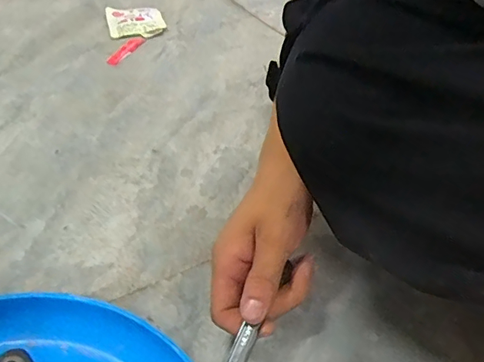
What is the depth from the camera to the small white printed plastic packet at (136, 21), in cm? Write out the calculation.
Opposite edges: (106, 24), (166, 24)
Actual span parallel to the image plane ~ 10.0 cm
Span in the image = 166 - 106 = 60 px
Focal length ~ 460 px
Distance = focal length * actual span / span in the image = 460 * 10.0 / 60 = 76.7 cm
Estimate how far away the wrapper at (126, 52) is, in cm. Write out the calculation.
Opposite edges: (109, 65), (141, 36)
Actual span parallel to the image plane ~ 6.3 cm
Span in the image = sqrt((141 - 109)**2 + (65 - 36)**2) = 43 px
Distance = focal length * actual span / span in the image = 460 * 6.3 / 43 = 67.4 cm
